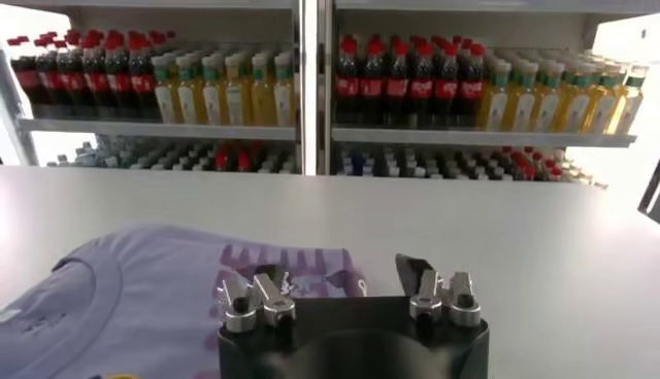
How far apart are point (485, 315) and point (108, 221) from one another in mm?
416

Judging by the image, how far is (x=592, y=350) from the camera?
0.254 metres

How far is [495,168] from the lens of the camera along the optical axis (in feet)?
3.683

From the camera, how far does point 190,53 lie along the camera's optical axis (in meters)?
1.108

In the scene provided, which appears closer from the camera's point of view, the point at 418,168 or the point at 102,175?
the point at 102,175

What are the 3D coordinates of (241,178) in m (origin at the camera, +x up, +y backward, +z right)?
(0.022, -0.512, -0.138)

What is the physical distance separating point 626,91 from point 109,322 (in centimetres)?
125.7

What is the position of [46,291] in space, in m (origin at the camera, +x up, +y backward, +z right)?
(-0.082, -0.282, -0.239)

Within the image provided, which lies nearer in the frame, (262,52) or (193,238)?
(193,238)

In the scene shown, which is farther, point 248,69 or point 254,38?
point 254,38

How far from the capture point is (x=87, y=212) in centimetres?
41.8

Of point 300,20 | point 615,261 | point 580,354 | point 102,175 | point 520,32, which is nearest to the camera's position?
point 580,354

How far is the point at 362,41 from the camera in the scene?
121.8cm

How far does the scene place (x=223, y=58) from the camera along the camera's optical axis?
3.339ft

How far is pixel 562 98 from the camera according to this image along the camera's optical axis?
95.7 centimetres

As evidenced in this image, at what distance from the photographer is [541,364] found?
244mm

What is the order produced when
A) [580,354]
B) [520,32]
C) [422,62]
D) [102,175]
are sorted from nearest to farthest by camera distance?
[580,354]
[102,175]
[422,62]
[520,32]

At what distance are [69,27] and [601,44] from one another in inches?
76.53

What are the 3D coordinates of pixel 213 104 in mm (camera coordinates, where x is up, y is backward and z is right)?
(267, -1021, -360)

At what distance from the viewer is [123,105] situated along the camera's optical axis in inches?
41.08

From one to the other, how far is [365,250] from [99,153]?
4.162 feet

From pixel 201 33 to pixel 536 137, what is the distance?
1193 mm

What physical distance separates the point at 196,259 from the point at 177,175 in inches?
9.20
